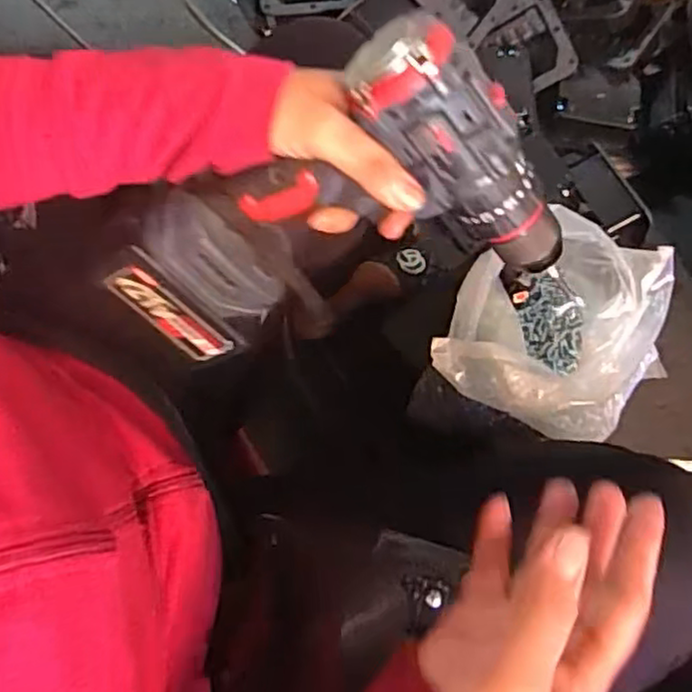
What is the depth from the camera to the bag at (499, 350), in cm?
58.9
